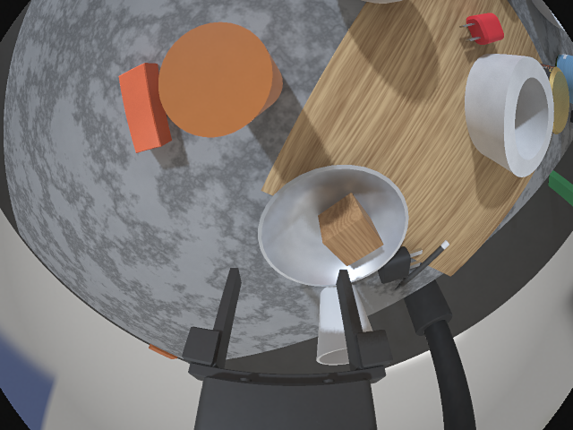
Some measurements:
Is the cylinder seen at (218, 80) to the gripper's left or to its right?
Left.
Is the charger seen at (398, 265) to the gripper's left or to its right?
Right.
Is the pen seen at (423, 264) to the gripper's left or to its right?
Right.
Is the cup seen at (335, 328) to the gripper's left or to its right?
Right.
